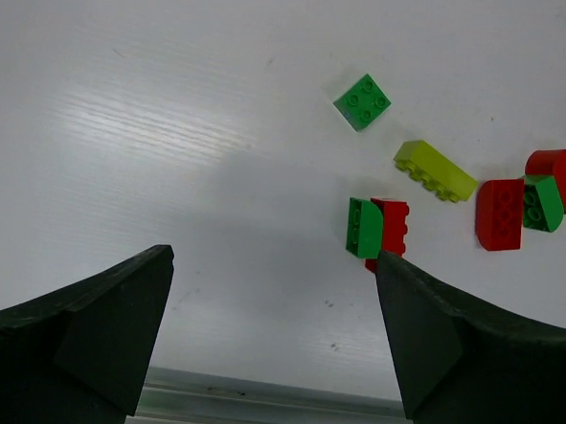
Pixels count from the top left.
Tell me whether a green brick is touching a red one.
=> Yes, it is.
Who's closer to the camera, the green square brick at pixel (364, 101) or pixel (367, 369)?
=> green square brick at pixel (364, 101)
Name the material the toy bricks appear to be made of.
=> Plastic, it seems.
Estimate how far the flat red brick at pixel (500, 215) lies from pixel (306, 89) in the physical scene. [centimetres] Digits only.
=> 20.2
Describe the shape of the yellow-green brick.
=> It is a long rectangular block with rounded studs along one side.
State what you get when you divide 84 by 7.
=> Dividing 84 by 7 gives 12.
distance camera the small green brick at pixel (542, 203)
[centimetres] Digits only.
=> 31.9
